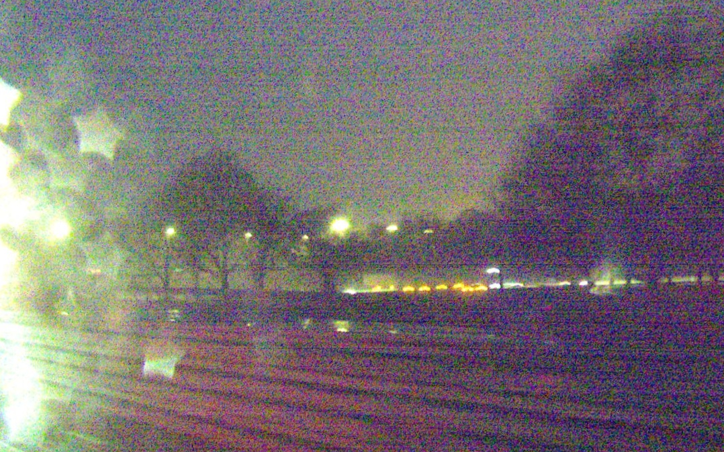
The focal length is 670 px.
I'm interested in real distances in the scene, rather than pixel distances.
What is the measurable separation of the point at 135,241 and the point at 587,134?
4619 cm

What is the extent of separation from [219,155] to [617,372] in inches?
2274

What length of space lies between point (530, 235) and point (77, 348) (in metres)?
23.0

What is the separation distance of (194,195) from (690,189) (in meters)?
37.6

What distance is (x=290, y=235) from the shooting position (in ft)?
204

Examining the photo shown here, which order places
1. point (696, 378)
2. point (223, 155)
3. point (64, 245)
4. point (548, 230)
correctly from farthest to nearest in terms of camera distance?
point (64, 245)
point (223, 155)
point (548, 230)
point (696, 378)

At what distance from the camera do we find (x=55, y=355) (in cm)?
551

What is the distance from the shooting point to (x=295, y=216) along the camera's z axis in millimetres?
65088

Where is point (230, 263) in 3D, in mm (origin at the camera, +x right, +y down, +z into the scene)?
(-10655, 2939, 52927)

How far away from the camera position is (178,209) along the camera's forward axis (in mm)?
52904

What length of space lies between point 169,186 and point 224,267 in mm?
8059

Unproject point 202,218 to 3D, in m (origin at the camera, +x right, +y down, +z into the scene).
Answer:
(-12.82, -0.58, 52.56)

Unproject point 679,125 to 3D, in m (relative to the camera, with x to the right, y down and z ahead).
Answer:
(11.02, -3.39, 25.16)

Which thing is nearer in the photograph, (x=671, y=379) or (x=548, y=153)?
(x=671, y=379)

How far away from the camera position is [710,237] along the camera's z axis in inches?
1006

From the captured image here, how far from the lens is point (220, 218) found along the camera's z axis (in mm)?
57946

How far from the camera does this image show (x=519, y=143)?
30798 mm

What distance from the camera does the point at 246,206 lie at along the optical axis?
5428 centimetres

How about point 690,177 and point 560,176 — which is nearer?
point 560,176

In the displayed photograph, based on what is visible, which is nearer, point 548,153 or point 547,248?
point 548,153

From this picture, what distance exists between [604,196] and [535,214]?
4.65m

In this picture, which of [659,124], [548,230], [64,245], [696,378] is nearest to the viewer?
[696,378]

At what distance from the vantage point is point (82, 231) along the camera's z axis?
3032 inches
